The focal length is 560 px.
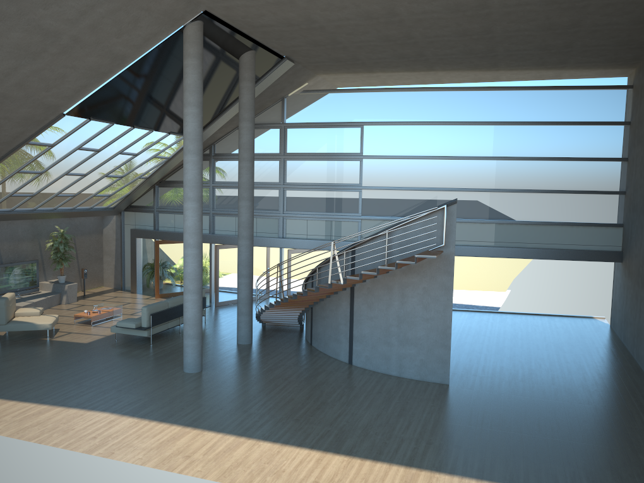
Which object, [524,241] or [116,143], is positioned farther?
[524,241]

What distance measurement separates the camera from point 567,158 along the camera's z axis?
15.4 m

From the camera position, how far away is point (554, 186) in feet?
50.9

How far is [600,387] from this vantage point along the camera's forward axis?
10976 mm

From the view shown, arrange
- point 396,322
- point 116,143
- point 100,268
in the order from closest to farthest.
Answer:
point 396,322 → point 116,143 → point 100,268

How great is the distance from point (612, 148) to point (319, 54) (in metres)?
8.33

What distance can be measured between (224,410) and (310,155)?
9.25 meters

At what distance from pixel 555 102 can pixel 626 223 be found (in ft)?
12.3

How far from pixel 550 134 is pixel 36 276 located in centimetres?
1588

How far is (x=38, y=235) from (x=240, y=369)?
401 inches

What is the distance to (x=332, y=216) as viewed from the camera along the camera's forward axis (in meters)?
16.7

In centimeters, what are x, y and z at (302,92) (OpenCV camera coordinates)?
(-59, -445, 1671)

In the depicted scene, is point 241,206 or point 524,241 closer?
point 241,206

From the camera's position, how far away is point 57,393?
1008cm

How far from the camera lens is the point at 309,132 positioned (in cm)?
1679

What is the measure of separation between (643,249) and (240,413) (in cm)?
969

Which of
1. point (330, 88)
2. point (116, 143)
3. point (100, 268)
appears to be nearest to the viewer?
point (116, 143)

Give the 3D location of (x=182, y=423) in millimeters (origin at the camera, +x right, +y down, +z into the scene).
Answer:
(-2216, 2891, 8867)

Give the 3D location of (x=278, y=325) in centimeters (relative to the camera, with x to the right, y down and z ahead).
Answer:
(-120, 232, 1550)

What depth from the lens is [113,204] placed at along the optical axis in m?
19.1

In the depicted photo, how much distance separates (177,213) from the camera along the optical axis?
1886 cm

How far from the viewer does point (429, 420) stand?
921cm

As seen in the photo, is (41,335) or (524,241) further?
(524,241)
